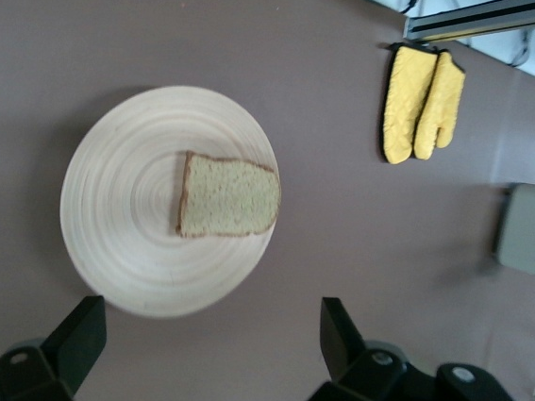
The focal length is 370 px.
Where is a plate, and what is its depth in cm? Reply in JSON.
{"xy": [121, 234], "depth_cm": 45.8}
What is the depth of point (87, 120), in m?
0.437
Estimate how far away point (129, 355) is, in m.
0.513
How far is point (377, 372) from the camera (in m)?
0.098
